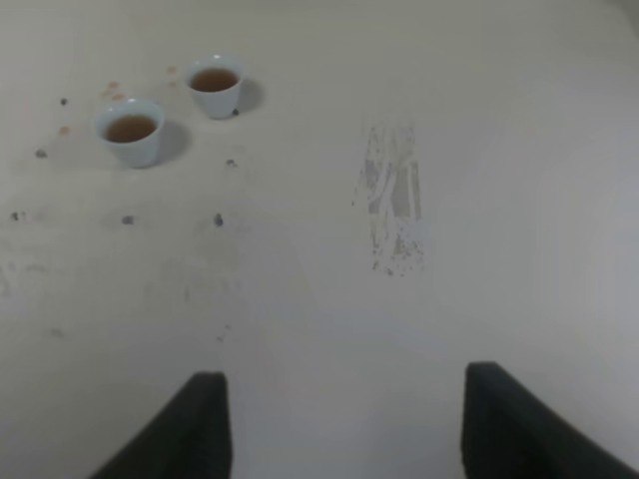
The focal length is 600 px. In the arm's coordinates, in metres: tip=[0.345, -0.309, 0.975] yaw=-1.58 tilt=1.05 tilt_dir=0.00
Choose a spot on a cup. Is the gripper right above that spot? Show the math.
Cup: pixel (138, 154)
Going straight down, the gripper lands: below the picture
Offset right in the picture ≈ -0.153 m
Offset up in the picture ≈ 0.309 m
Picture right, in the arm's axes = (cos(yaw), sin(yaw)) = (cos(-1.58), sin(-1.58)) = (-0.009, -1.000)
Picture up, in the arm's axes = (-sin(yaw), cos(yaw)) = (1.000, -0.009)
Move = offset right * picture right + offset up * picture up = -0.153 * (-0.009, -1.000) + 0.309 * (1.000, -0.009) = (0.310, 0.150) m
Target = tip + move = (0.345, -0.309) + (0.310, 0.150) = (0.655, -0.159) m
Length of the move = sqrt(0.310^2 + 0.150^2) = 0.344 m
Lined up (within 0.02 m)? 0.344 >= 0.02, so no
